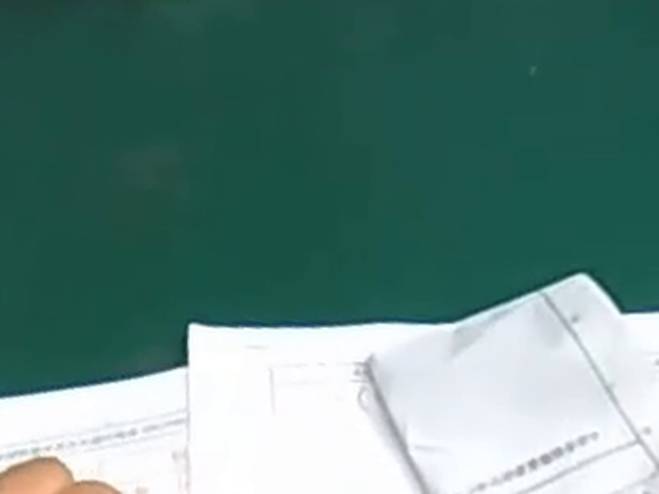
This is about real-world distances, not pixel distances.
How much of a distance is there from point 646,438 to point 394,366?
80mm

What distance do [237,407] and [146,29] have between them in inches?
10.12

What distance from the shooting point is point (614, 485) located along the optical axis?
0.38 metres

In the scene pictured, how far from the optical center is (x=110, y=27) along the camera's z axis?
2.028 feet

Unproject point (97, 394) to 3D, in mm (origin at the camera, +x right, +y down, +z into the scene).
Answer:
(-75, 48, 429)

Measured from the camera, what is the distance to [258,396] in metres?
0.43

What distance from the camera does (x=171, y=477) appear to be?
40.5 cm

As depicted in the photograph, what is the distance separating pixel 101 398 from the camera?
0.43 m

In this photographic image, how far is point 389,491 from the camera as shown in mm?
398

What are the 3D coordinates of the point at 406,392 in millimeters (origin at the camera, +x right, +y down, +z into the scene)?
(23, 45, 422)

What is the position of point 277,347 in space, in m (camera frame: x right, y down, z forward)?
(-0.017, 0.033, 0.446)

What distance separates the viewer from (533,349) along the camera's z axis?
1.366 ft

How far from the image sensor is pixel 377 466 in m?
0.41

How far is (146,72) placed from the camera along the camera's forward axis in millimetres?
624
